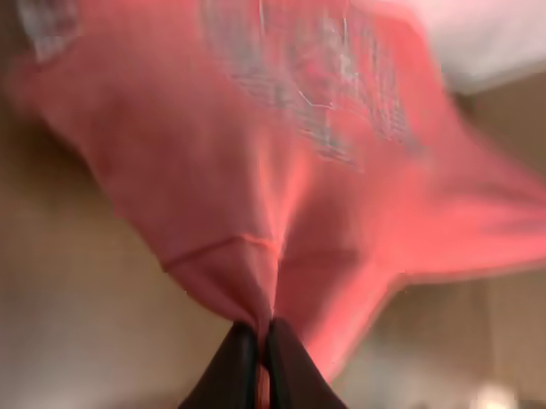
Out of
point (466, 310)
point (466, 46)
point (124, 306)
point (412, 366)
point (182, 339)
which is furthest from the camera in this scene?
point (466, 310)

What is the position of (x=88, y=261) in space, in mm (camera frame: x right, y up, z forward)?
(-188, -58, 368)

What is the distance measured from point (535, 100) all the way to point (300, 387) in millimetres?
1062

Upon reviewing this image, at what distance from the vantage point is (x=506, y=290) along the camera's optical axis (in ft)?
3.035

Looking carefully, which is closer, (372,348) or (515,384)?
(372,348)

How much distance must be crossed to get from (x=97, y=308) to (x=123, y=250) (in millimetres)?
64

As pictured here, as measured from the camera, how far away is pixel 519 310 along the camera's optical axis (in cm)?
91.1

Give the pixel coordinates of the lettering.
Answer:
(316, 78)

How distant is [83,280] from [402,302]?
1.876 ft

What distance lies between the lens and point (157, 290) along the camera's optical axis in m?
0.413

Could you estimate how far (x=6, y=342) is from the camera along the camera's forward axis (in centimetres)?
32.1

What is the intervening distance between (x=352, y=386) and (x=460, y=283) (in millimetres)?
415

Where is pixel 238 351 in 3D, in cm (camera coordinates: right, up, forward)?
(-0.7, -2.9, 7.2)

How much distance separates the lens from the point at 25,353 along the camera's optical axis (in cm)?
33.0

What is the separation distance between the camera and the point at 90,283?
1.207ft

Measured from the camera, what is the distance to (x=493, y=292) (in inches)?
37.27

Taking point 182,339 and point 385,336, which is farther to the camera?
point 385,336

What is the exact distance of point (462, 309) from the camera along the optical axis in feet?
2.855
